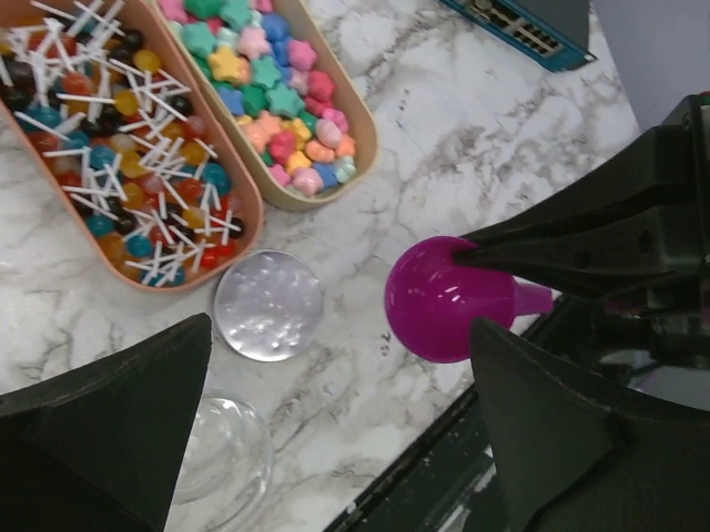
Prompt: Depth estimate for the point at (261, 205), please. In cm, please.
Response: ~28.7 cm

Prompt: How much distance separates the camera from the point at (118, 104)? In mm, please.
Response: ~266 mm

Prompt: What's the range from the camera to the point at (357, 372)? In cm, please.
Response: ~36.3 cm

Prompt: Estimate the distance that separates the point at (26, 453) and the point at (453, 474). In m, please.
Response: ~0.400 m

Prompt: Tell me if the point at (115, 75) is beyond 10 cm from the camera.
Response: yes

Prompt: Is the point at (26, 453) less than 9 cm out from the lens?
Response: yes

